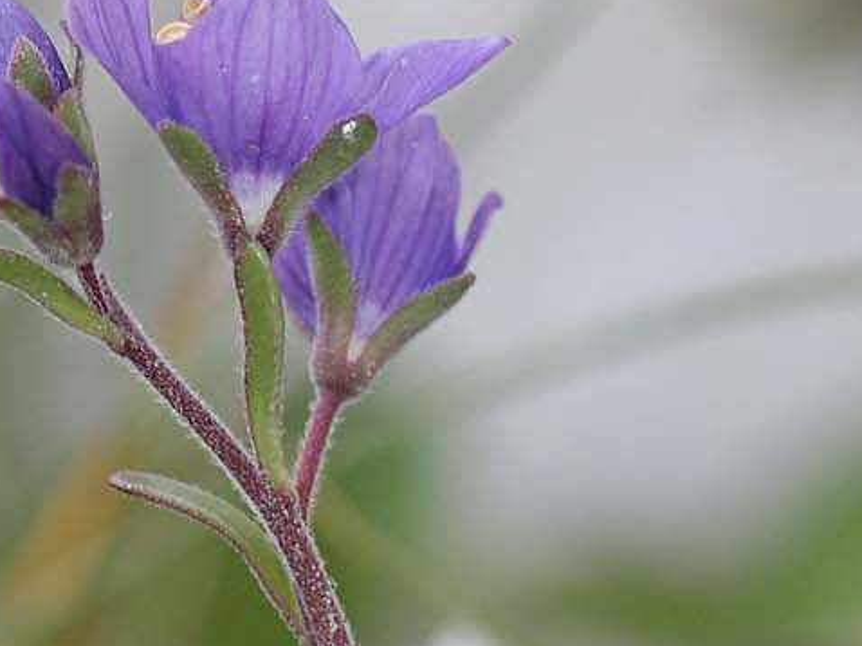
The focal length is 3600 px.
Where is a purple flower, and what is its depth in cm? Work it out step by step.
Position in the image: (255, 65)
Edge pixels: (73, 33), (466, 76)
Apparent span = √((466 - 73)² + (76 - 33)²) = 395 px
True span ≈ 1.1 cm
Distance from the camera = focal length · true span / apparent span = 3600 · 1.1 / 395 = 10.0 cm
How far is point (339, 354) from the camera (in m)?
0.107
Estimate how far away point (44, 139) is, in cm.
10.0
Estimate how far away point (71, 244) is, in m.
0.102
